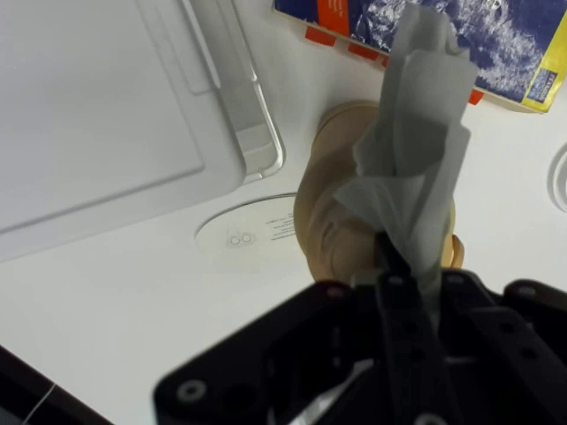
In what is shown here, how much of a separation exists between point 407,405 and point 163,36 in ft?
0.899

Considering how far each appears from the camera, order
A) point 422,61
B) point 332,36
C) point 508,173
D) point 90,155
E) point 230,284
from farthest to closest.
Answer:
point 230,284 > point 508,173 > point 332,36 > point 90,155 > point 422,61

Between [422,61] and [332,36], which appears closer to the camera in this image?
[422,61]

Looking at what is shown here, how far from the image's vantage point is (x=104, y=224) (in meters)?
0.339

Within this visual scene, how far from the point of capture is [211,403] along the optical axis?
8.3 cm

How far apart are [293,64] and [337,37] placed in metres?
0.045

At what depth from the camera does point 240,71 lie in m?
0.298

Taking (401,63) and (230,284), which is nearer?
(401,63)

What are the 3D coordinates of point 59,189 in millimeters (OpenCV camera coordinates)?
(-163, -17, 333)

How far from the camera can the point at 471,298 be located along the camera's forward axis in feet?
0.373

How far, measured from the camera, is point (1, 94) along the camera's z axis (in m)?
0.312

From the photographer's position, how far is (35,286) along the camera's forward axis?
0.517 m

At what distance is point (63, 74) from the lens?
301mm

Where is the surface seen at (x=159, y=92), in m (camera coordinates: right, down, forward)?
(-0.082, -0.080, 0.297)

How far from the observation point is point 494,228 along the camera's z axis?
17.13 inches

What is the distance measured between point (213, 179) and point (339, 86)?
16.1cm

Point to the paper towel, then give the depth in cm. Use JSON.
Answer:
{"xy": [420, 118], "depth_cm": 14.3}

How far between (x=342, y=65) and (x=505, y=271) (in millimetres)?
279
